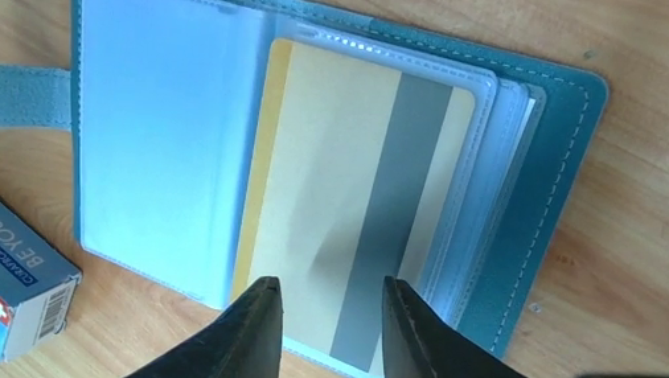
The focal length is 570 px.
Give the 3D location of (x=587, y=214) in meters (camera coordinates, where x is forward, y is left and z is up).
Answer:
(0.137, -0.061, -0.006)

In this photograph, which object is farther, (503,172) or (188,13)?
(188,13)

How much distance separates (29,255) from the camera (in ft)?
0.723

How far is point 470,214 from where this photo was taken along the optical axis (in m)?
0.140

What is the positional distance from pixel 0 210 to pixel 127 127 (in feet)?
0.307

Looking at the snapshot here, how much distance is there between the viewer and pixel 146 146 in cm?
17.8

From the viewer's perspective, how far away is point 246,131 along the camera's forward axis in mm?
161

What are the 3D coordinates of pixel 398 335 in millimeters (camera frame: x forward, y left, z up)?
(104, -12, -27)

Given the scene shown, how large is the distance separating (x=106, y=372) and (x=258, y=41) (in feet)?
0.542

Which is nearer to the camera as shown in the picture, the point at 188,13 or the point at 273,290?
the point at 273,290

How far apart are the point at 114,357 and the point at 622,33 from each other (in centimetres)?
21.6

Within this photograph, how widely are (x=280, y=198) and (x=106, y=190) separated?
0.069 meters

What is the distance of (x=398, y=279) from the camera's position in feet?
0.472

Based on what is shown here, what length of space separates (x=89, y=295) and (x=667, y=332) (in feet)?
0.673

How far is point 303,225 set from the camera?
158mm

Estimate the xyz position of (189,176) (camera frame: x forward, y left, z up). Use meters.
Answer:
(0.174, 0.044, 0.004)

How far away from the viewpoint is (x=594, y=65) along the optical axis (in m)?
0.129

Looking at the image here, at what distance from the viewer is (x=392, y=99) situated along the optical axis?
0.456 feet

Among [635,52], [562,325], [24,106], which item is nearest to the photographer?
[635,52]

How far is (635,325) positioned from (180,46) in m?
0.142

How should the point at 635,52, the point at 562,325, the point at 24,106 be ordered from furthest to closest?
the point at 24,106 > the point at 562,325 > the point at 635,52

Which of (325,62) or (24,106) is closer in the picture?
(325,62)

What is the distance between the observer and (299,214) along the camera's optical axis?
0.158 metres
